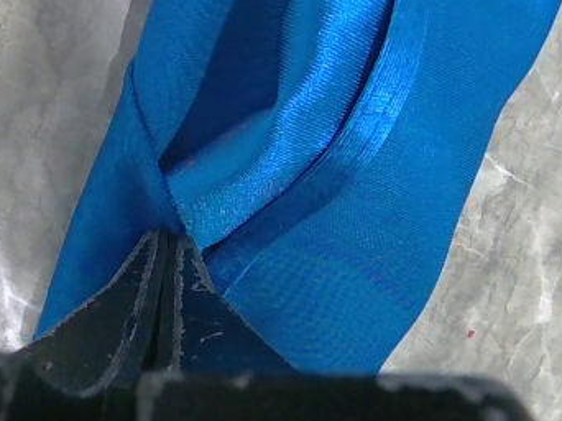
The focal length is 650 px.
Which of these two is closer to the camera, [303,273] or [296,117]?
[296,117]

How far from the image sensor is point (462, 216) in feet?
0.599

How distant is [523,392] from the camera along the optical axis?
21.9cm

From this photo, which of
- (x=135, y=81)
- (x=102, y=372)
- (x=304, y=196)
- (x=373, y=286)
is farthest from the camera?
(x=373, y=286)

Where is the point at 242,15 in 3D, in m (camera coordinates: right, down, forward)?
(-0.009, -0.043, 0.139)

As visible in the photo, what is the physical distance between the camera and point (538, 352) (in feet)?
0.701

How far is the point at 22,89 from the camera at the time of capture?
0.431 feet

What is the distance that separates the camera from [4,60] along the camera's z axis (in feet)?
0.419

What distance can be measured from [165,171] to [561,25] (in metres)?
0.107

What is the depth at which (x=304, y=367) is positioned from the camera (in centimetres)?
17.9

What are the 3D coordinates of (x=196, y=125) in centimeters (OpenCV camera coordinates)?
(-1.9, -1.9, 14.5)

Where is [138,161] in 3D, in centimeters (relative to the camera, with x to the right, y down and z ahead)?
(-3.1, -1.1, 13.9)

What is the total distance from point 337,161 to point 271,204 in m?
0.019

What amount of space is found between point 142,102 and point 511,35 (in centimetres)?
9.4

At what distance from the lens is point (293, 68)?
0.480 feet

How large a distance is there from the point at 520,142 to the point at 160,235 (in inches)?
3.99

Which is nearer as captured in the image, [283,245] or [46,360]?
[46,360]

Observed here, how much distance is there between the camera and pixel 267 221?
157 millimetres

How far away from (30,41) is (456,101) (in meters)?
0.104

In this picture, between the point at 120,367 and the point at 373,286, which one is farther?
the point at 373,286

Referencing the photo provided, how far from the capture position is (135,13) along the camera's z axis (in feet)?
0.437

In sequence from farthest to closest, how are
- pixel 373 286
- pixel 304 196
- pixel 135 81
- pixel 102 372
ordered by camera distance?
pixel 373 286
pixel 304 196
pixel 135 81
pixel 102 372

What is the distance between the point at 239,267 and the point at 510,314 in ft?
0.297
